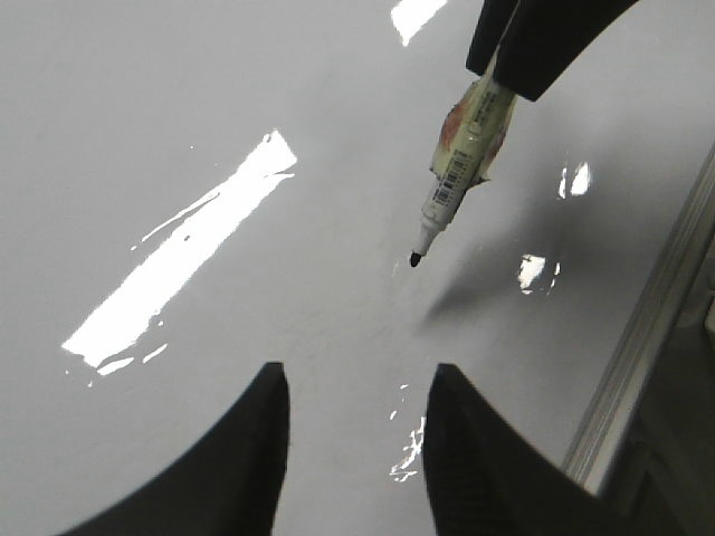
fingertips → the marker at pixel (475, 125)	13.9 cm
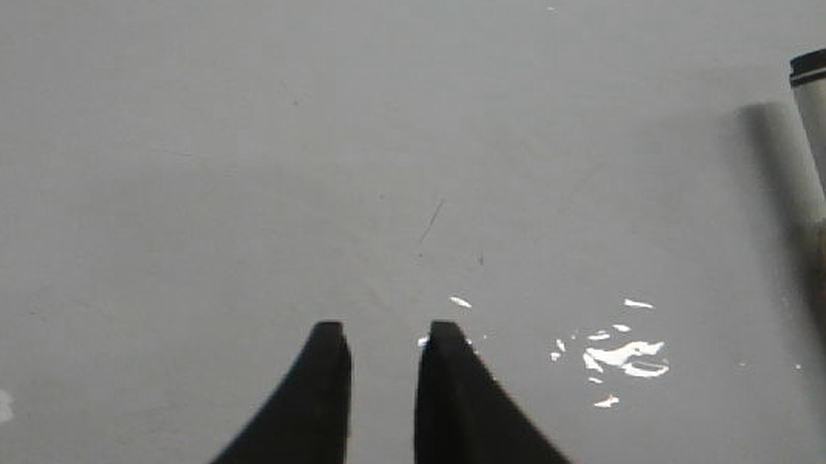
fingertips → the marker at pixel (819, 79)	18.8 cm
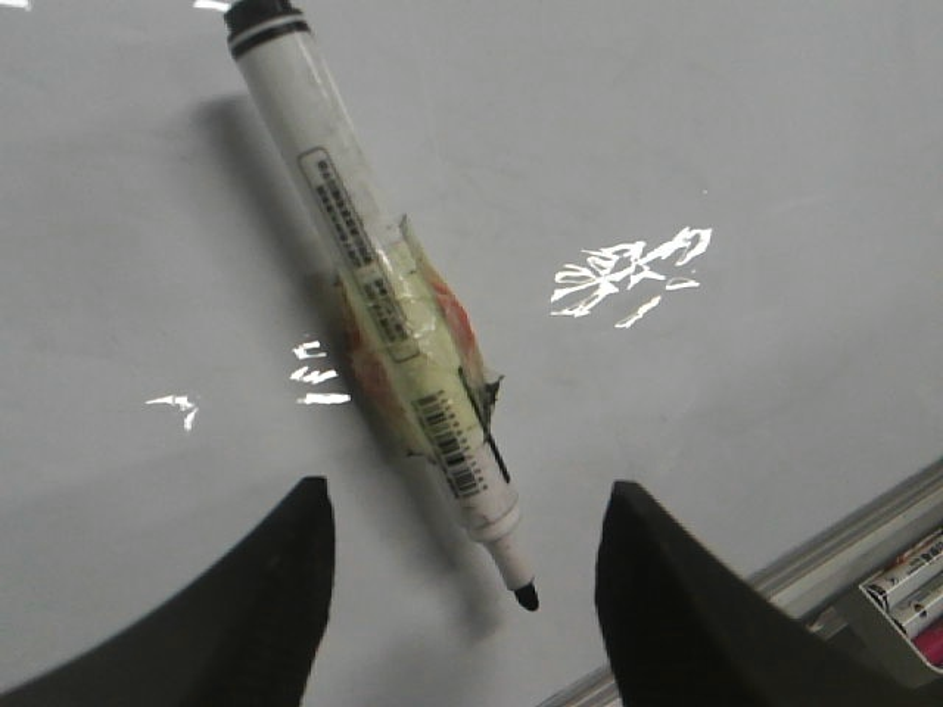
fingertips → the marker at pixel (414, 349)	4.8 cm
